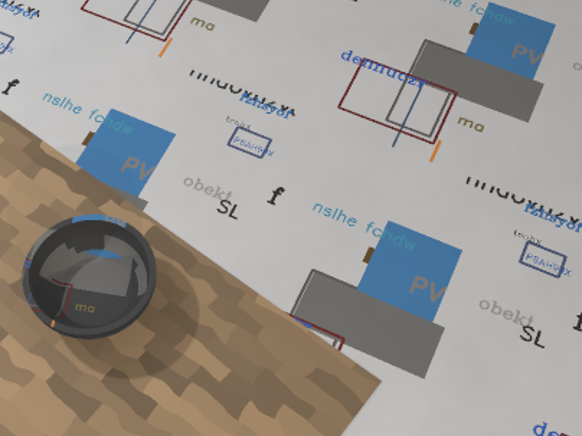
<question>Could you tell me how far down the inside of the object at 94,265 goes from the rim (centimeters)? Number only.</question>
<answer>3.0</answer>
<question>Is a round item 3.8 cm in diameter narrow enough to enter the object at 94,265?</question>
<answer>Yes.</answer>
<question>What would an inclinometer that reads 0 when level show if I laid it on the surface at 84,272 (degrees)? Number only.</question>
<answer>0</answer>
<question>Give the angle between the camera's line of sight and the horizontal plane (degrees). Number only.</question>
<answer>60</answer>
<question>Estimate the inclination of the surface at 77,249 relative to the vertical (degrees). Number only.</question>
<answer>39</answer>
